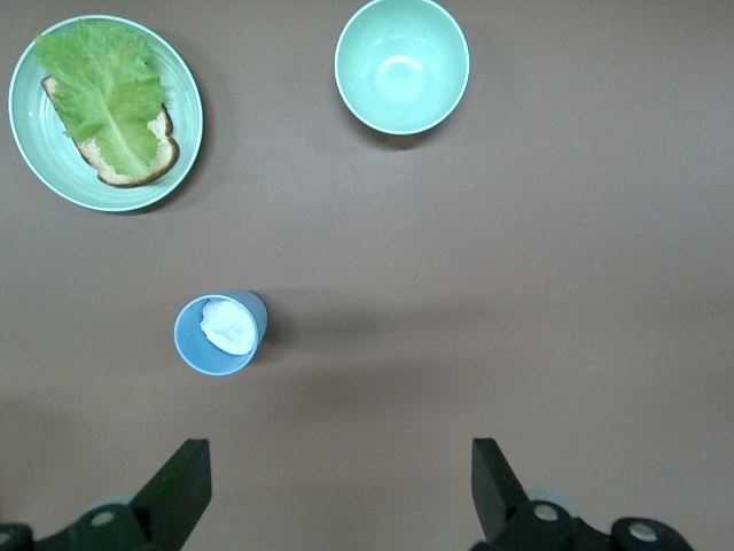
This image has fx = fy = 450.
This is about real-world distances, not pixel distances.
**Question:** how far the point at (445,209) from the point at (48,132)
**Answer:** From the point at (445,209) to the point at (48,132) it is 45 centimetres.

**Question:** Estimate the real-world distance between the point at (403,53) and the point at (547,535).
**Answer:** Straight-line distance, the point at (403,53) to the point at (547,535): 49 centimetres.

**Question:** in the picture how much farther away the point at (48,132) is than the point at (547,535)
**Answer:** From the viewpoint, the point at (48,132) is farther than the point at (547,535) by approximately 39 centimetres.

**Question:** The point at (517,176) — depth?
**Answer:** The picture puts the point at (517,176) at a depth of 52 centimetres.

**Question:** Tell which is farther away: the point at (241,304) or the point at (635,247).
**Answer:** Between the point at (635,247) and the point at (241,304), the one that lies farther from the camera is the point at (635,247).

